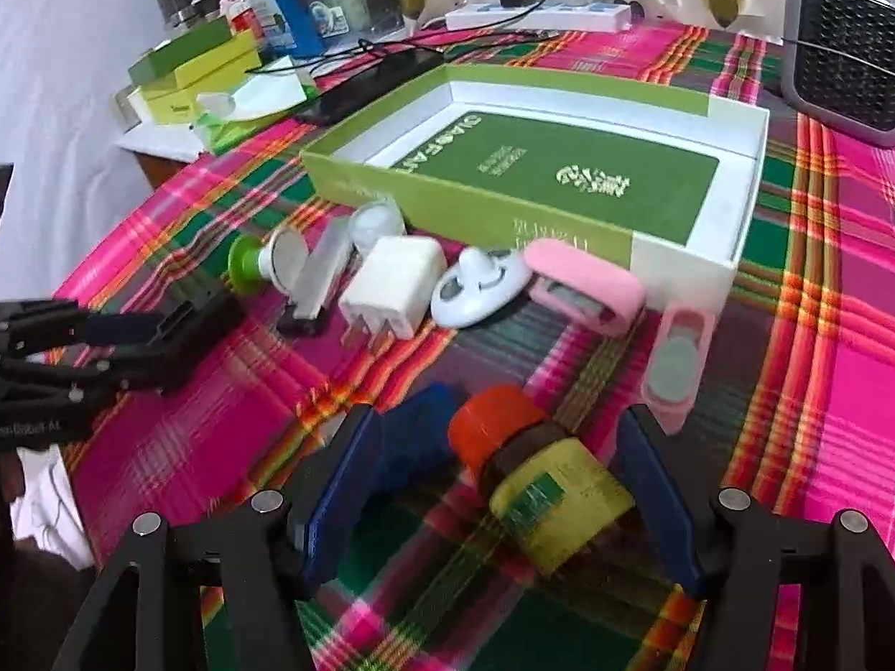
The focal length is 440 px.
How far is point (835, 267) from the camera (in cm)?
16.3
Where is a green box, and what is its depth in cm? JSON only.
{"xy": [213, 33], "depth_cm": 46.6}
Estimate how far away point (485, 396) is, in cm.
12.3
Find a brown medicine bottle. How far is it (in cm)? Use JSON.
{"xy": [557, 500], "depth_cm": 9.8}
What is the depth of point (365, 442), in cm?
9.7
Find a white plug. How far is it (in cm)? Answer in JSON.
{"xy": [389, 292], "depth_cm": 16.7}
